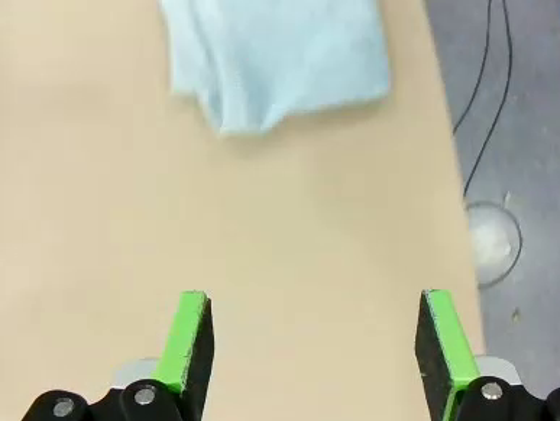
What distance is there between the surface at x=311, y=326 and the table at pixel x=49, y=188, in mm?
276 millimetres.

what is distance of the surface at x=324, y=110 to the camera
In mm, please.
448 millimetres.

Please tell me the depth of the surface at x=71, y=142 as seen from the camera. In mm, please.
462 millimetres.

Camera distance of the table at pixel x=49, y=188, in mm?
467 millimetres.

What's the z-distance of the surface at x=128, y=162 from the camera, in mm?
461 millimetres.

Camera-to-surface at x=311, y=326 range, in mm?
466 millimetres.

